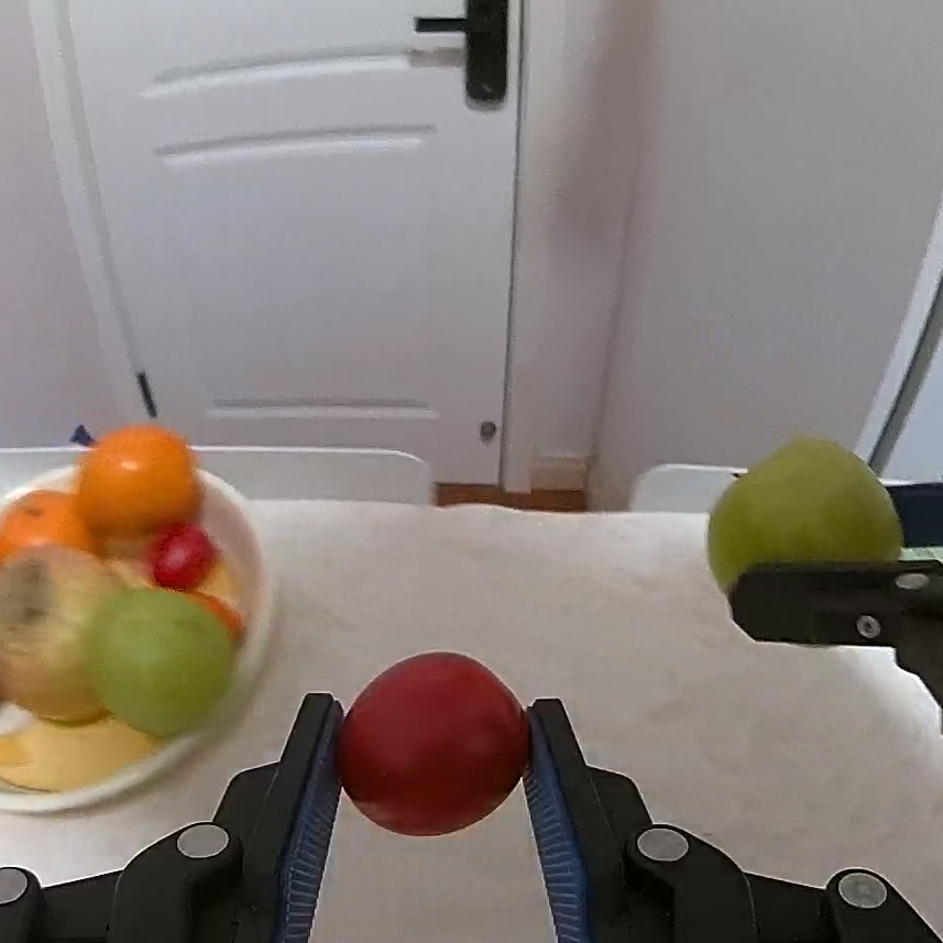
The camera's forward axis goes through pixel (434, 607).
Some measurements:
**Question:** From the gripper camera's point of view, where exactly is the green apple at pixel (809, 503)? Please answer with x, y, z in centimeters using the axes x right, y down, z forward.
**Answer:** (9.6, -1.0, 15.5)

